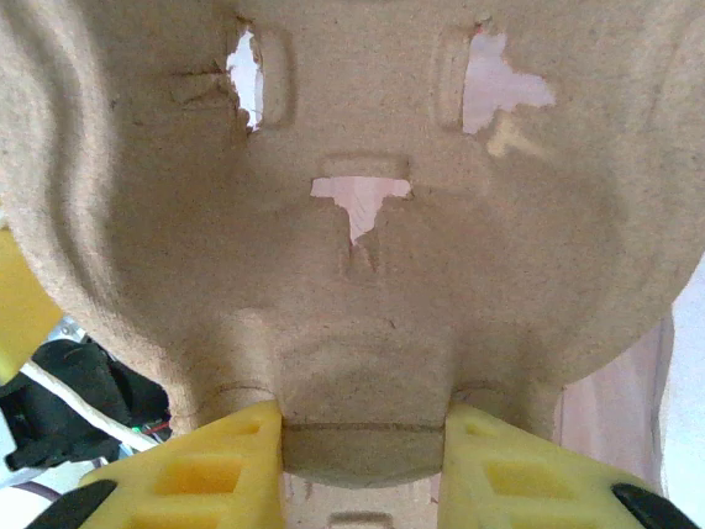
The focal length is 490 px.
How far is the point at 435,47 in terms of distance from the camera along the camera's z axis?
88 millimetres

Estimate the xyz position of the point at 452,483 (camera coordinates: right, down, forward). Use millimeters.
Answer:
(14, 31, 69)

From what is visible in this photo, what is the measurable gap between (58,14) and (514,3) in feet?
0.223

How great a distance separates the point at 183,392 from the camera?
8.9 centimetres

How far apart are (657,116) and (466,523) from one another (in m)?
0.065

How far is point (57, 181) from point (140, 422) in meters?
0.408

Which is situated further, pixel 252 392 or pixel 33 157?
pixel 252 392

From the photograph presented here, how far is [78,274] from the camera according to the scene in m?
0.076

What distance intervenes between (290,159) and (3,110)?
47mm

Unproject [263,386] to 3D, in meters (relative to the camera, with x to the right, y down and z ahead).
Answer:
(-0.017, 0.023, 0.093)

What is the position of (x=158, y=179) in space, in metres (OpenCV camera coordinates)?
(-0.032, -0.014, 0.080)

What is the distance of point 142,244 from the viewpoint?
0.265 feet

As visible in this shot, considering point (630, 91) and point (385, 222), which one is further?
point (385, 222)

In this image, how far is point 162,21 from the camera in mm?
73

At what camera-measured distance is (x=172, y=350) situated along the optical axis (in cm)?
8.5

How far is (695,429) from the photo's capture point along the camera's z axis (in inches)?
12.98

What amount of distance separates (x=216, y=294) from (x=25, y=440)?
336 millimetres

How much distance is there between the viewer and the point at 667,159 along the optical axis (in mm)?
74

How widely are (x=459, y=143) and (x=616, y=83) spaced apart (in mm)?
29

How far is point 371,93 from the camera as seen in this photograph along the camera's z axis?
0.300 feet
